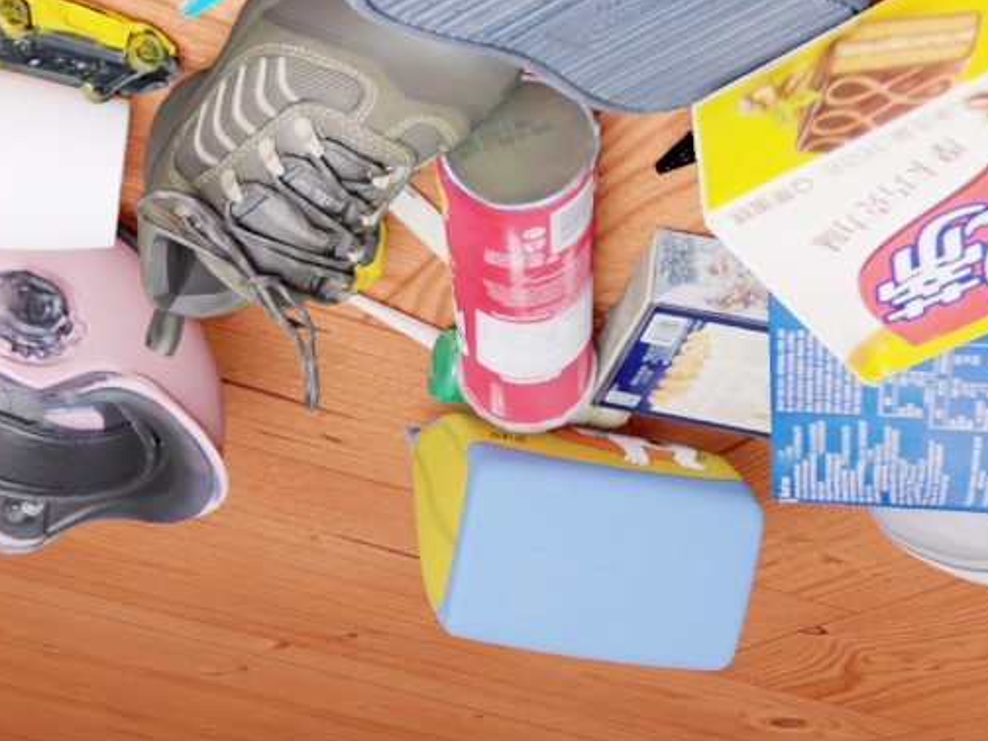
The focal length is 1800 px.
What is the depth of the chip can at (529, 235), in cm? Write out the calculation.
Edge pixels: (522, 79), (511, 432)
Actual size parallel to the image plane: about 16.3 cm
Size in the image = sqrt((522 - 511)^2 + (432 - 79)^2) = 353 px
Depth = focal length * actual size / size in the image = 1800 * 16.3 / 353 = 83.1 cm
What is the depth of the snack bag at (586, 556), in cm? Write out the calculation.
Edge pixels: (415, 520), (757, 568)
Actual size parallel to the image plane: about 18.9 cm
Size in the image = sqrt((757 - 415)^2 + (568 - 520)^2) = 345 px
Depth = focal length * actual size / size in the image = 1800 * 18.9 / 345 = 98.6 cm
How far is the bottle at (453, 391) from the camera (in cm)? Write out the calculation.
Edge pixels: (437, 337), (623, 426)
Actual size parallel to the image plane: about 11.2 cm
Size in the image = sqrt((623 - 437)^2 + (426 - 337)^2) = 206 px
Depth = focal length * actual size / size in the image = 1800 * 11.2 / 206 = 97.9 cm
